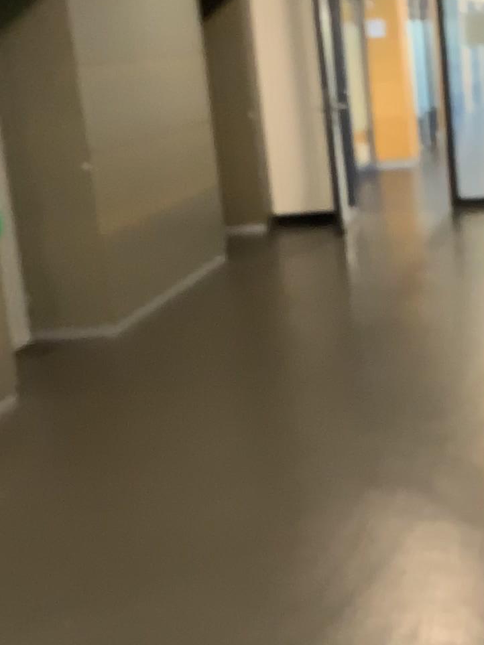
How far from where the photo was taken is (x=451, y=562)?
324 cm

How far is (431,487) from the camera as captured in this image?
12.3ft

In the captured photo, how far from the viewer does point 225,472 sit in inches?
163

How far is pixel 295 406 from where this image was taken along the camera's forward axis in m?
4.74

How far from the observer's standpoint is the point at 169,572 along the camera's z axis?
11.2ft

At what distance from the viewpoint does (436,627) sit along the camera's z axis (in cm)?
292

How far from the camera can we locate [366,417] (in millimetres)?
4491

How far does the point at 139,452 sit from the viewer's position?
4.47 m
